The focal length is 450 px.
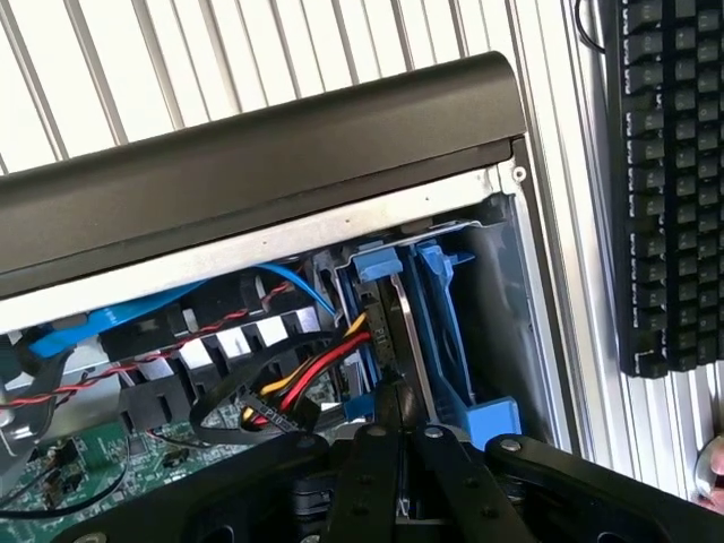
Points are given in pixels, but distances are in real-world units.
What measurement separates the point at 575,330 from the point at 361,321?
0.863 feet

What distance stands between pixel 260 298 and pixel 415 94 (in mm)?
120

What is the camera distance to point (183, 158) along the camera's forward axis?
0.466 ft

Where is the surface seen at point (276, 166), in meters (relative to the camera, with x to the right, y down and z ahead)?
(-0.028, -0.036, 0.144)

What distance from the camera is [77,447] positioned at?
30.8 centimetres

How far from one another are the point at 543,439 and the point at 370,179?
0.135 meters

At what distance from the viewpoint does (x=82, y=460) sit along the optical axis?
0.310 metres

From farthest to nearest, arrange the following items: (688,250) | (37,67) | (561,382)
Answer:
1. (688,250)
2. (37,67)
3. (561,382)

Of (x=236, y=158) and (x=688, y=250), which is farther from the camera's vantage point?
(x=688, y=250)

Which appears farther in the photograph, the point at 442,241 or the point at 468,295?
the point at 468,295

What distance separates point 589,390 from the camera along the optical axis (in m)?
0.373

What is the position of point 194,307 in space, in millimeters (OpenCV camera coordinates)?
(-80, 15, 213)

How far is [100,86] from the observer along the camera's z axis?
29.3cm

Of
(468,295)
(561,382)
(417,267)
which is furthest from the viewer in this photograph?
(468,295)

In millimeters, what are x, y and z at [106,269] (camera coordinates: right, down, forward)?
(-84, -2, 146)

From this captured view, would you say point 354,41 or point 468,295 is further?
point 354,41

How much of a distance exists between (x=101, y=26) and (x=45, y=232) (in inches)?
8.70

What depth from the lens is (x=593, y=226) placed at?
0.349m

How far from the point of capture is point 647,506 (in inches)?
3.12

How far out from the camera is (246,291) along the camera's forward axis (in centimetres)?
21.1

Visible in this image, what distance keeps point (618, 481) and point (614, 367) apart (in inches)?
12.98

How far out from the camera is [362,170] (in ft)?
0.483

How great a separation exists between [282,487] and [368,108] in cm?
11.4
